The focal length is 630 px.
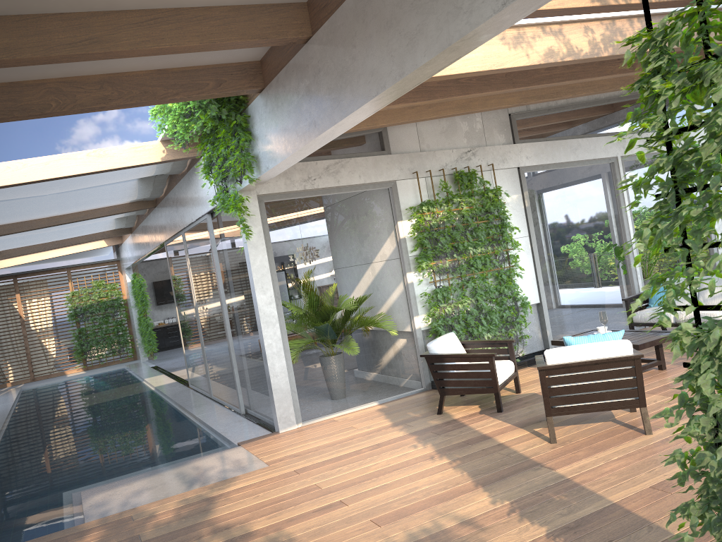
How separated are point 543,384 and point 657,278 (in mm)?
2821

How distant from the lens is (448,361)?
6453 mm

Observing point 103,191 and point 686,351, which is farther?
point 103,191

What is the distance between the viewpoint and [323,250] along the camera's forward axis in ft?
24.1

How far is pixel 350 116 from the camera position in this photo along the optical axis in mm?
4323

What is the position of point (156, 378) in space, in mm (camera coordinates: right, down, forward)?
(-4510, 2368, 13768)

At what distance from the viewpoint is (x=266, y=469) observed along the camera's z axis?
5672mm

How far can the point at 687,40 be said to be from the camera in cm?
217

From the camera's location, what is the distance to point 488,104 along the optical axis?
788cm

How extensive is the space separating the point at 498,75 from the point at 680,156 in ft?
16.1

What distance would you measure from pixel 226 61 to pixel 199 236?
12.8 feet

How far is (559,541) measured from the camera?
3.45 m

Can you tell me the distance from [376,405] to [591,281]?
3934mm

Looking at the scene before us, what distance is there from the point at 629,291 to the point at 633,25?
4301mm

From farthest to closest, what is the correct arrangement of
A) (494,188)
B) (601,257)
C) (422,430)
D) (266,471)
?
(601,257)
(494,188)
(422,430)
(266,471)

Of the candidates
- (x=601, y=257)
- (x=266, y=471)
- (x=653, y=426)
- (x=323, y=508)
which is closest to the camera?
(x=323, y=508)

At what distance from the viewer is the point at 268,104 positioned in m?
5.61

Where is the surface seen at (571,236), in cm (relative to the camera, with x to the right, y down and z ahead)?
(306, -50, 909)

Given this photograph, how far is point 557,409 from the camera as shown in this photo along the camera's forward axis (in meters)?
5.09

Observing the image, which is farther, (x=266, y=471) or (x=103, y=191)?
(x=103, y=191)

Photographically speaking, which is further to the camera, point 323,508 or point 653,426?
point 653,426

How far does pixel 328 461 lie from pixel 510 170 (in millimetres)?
4951

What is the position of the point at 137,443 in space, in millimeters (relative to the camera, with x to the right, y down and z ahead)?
(-2859, 2209, 8012)
